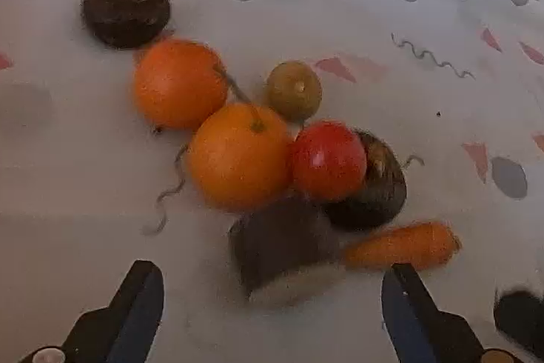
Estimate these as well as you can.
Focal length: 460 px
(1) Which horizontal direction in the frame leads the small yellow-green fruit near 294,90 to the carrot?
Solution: right
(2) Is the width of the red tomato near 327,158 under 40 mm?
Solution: yes
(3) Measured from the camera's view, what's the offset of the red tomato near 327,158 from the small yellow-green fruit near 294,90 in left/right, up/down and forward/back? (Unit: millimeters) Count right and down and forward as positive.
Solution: [8, 29, -52]
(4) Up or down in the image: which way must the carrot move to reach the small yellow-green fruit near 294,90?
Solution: up
